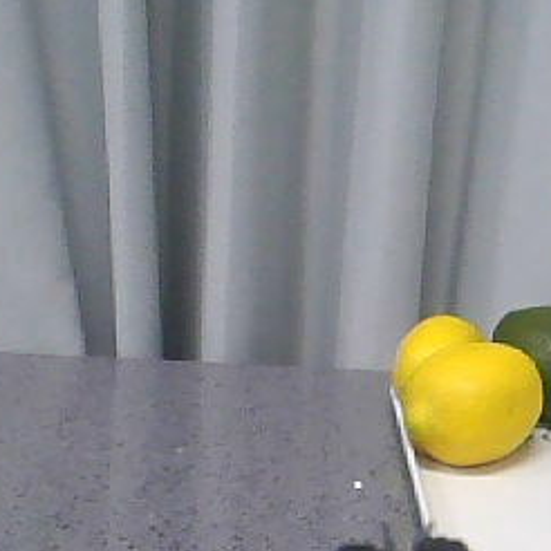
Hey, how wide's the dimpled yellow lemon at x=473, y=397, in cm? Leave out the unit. 7.4
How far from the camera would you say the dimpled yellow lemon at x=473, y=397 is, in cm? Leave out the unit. 55.0
